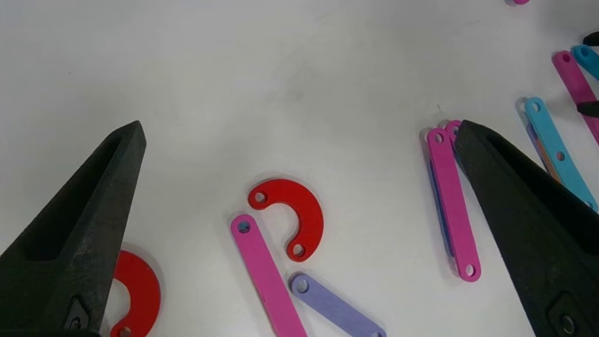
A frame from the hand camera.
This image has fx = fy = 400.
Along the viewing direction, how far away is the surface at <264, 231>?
315 mm
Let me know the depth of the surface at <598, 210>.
392 mm
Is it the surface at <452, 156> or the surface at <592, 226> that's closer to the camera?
the surface at <592, 226>
